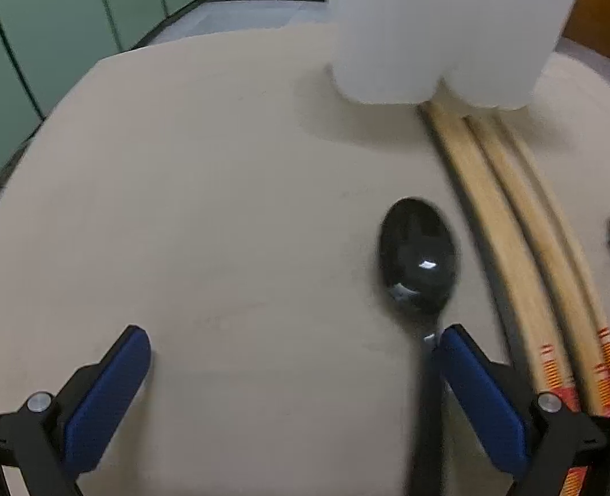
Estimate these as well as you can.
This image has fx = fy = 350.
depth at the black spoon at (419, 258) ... 12.0 cm.
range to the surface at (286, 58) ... 23.5 cm.
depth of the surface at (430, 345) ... 11.9 cm.
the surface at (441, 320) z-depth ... 12.6 cm.
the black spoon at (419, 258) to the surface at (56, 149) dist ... 23.8 cm.
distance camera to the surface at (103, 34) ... 109.2 cm.
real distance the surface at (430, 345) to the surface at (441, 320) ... 1.2 cm.
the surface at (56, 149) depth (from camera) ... 19.4 cm.
